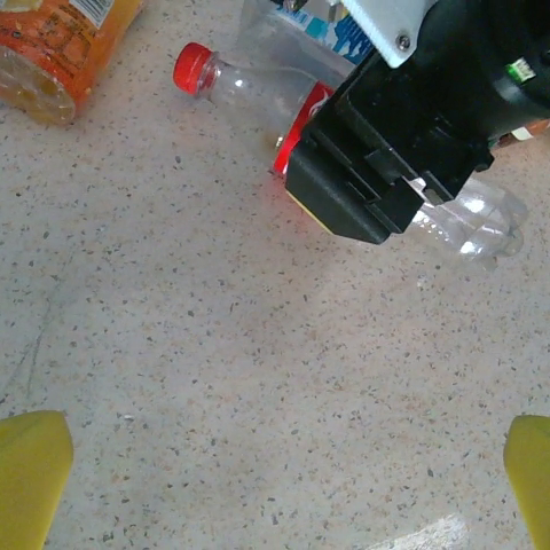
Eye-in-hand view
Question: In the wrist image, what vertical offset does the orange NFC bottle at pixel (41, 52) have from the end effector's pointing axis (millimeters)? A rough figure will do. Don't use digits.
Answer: Seventy-one millimetres up.

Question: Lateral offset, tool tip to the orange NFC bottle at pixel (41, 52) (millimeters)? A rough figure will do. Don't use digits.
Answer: One hundred thirty-two millimetres left.

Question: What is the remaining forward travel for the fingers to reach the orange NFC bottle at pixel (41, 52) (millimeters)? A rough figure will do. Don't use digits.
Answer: One hundred ninety-four millimetres.

